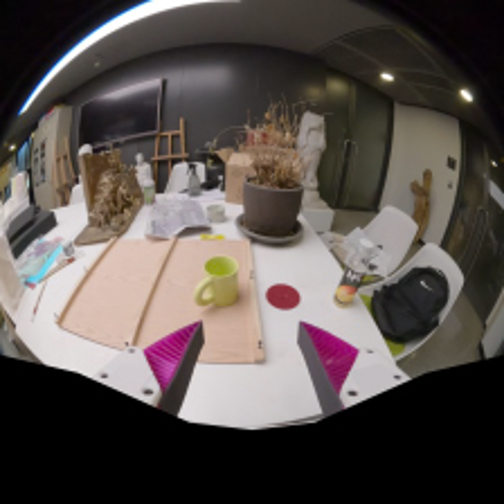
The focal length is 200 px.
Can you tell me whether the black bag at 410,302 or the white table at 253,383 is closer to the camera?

The white table, I think.

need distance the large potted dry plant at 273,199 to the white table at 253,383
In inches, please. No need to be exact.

Just about 21 inches.

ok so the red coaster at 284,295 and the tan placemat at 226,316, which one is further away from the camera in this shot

Farther: the red coaster

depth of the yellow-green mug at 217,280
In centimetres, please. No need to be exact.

The camera is 40 centimetres from the yellow-green mug at 217,280.

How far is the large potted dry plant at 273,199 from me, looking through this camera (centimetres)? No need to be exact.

It's roughly 63 centimetres from the lens.

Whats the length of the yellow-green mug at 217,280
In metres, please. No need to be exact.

Somewhere around 0.11 metres.

